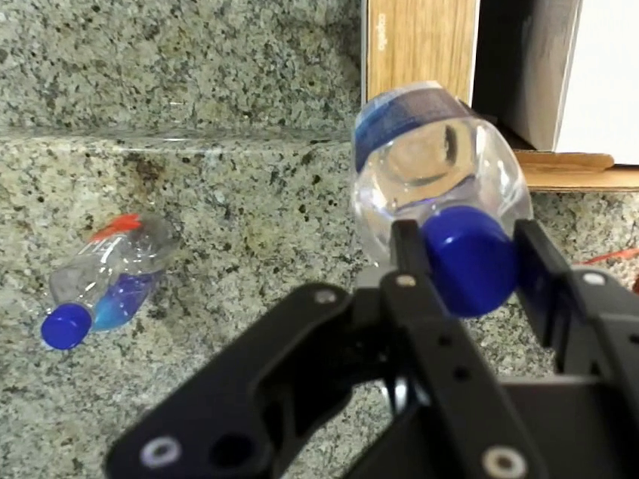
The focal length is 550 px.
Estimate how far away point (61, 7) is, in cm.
60.3
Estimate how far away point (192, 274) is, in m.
0.60
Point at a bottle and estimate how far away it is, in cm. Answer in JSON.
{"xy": [436, 166], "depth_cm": 19.0}
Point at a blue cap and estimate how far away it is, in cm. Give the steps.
Pixel: (473, 258)
Endpoints: (460, 205), (484, 313)
Apparent size = √((484 − 460)² + (313 − 205)²) = 111 px
True size ≈ 3.2 cm
Depth = focal length × true size ÷ apparent size = 550 × 3.2 ÷ 111 = 15.9 cm
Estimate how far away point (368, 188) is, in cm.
19.6
